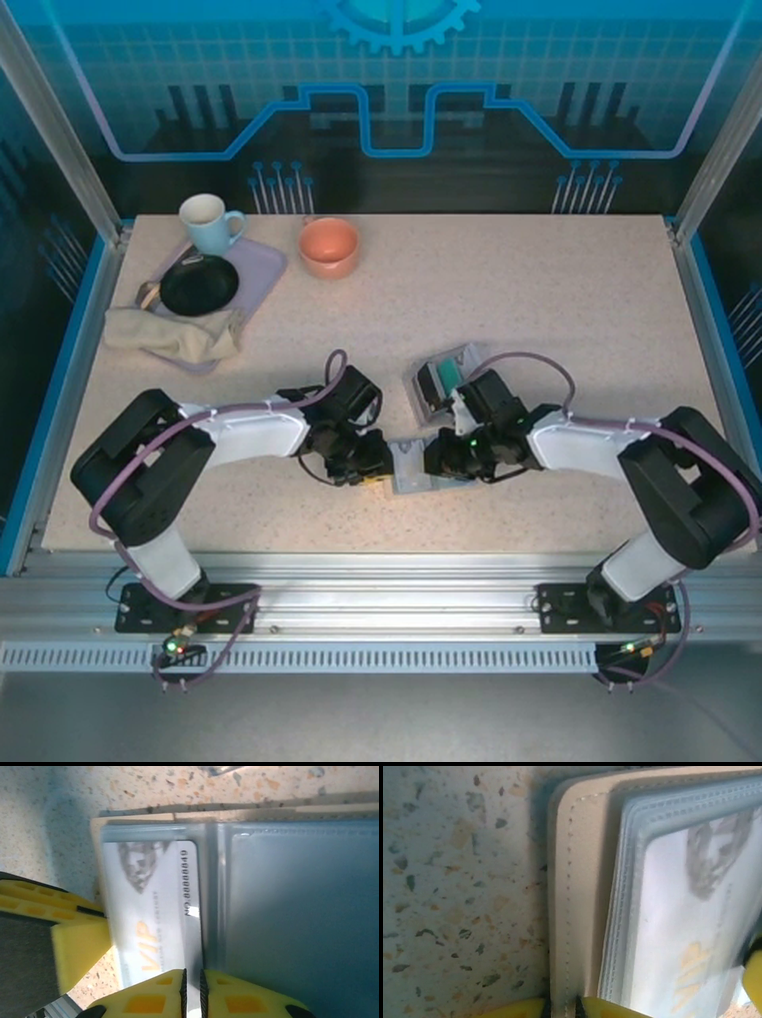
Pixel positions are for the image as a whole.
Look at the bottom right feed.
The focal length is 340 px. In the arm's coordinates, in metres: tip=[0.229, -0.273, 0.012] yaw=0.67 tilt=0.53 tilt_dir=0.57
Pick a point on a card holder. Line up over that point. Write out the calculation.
Card holder: pixel (579, 857)
Where the gripper would land: (562, 1013)
Offset right in the picture ≈ 0.002 m
Offset up in the picture ≈ 0.048 m
Picture right, in the arm's axes = (cos(yaw), sin(yaw)) = (cos(0.67), sin(0.67)) = (0.784, 0.621)
Picture up, in the arm's axes = (-sin(yaw), cos(yaw)) = (-0.621, 0.784)
Move = offset right × picture right + offset up × picture up = 0.002 × (0.784, 0.621) + 0.048 × (-0.621, 0.784) = (-0.028, 0.039) m
Goal = tip + move = (0.229, -0.273) + (-0.028, 0.039) = (0.201, -0.234) m
Distance to move = √((-0.028)² + 0.039²) = 0.048 m
Lined up before moving (within 0.02 m)? 0.048 ≥ 0.02, so no
